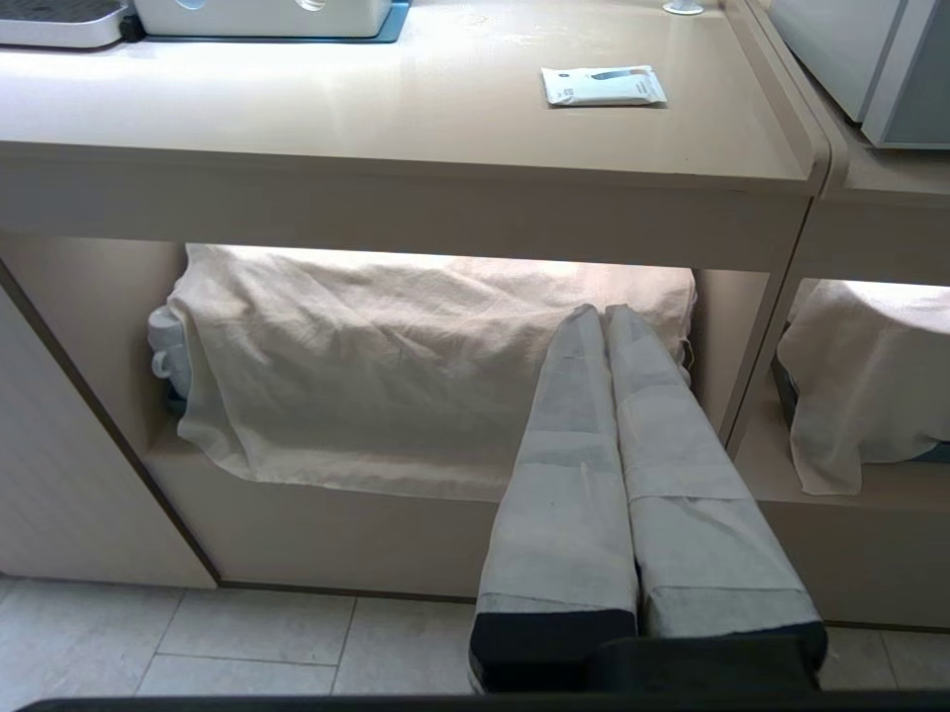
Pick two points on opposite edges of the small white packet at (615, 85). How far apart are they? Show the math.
True span ≈ 12.0 cm
Edge pixels: (545, 88), (659, 84)
Span in pixels = √((659 - 545)² + (88 - 84)²) = 114 px
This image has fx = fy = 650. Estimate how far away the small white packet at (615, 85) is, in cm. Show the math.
Distance from the camera = focal length · true span / span in pixels = 650 · 12.0 / 114 = 68.4 cm
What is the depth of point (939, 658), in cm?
114.8
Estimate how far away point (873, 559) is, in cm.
100.1
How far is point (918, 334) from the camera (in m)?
0.818
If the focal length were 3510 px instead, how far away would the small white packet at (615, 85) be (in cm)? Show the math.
Distance from the camera = focal length · true span / span in pixels = 3510 · 12.0 / 114 = 369.5 cm
